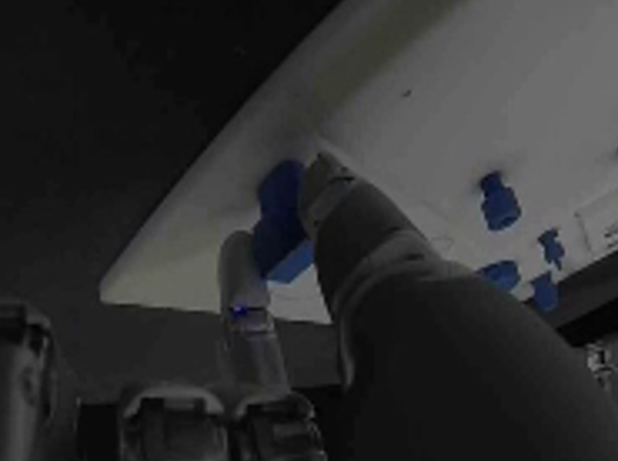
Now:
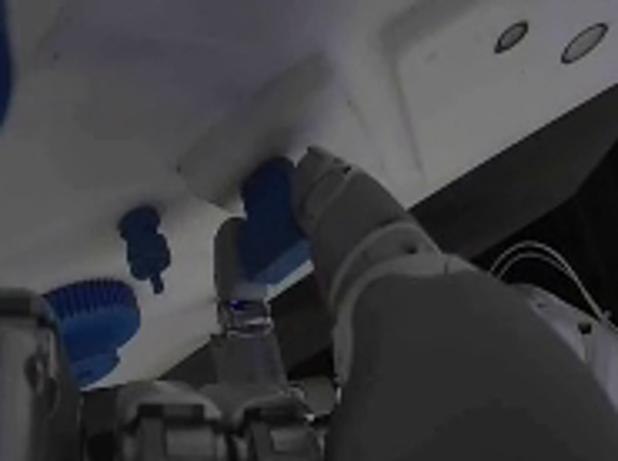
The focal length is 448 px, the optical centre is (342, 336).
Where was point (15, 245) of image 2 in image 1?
[507, 241]
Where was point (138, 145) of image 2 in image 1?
[575, 206]
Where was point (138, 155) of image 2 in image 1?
[572, 209]
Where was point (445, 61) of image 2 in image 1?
out of view
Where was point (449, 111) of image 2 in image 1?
out of view
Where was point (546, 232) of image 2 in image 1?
out of view
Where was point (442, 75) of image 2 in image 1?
out of view
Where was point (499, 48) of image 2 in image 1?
out of view
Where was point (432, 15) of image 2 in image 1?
out of view
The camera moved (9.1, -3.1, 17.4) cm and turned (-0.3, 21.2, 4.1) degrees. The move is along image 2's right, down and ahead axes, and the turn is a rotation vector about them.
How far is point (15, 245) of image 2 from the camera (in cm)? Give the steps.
Match in image 1: (507, 241)
Lens distortion: too large to triangulate
Depth by eye ≈ 10.8 cm
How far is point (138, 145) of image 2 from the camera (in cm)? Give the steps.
Match in image 1: (575, 206)
Lens distortion: too large to triangulate
Depth by eye ≈ 10.6 cm
